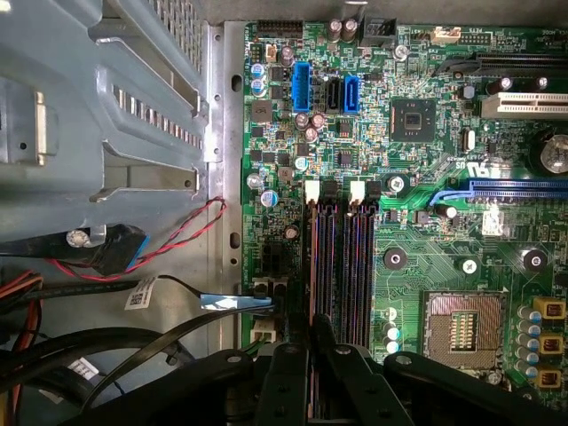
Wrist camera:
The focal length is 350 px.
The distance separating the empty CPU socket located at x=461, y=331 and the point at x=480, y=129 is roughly 106 millimeters.
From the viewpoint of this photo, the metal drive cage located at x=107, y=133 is 79 millimeters away.
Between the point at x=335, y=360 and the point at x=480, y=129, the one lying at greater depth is the point at x=480, y=129.
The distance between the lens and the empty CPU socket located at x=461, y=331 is 185 millimeters.
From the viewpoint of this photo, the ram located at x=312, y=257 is 165 millimeters away.
